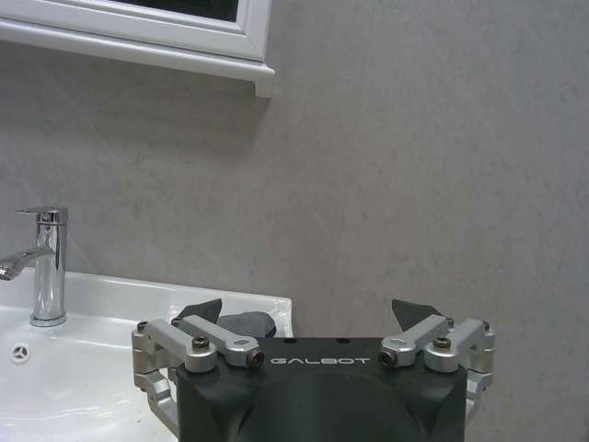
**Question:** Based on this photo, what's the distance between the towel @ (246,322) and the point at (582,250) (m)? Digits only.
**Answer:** 0.684

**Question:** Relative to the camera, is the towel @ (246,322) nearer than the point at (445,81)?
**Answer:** yes

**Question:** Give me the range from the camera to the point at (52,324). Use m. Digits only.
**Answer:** 0.571

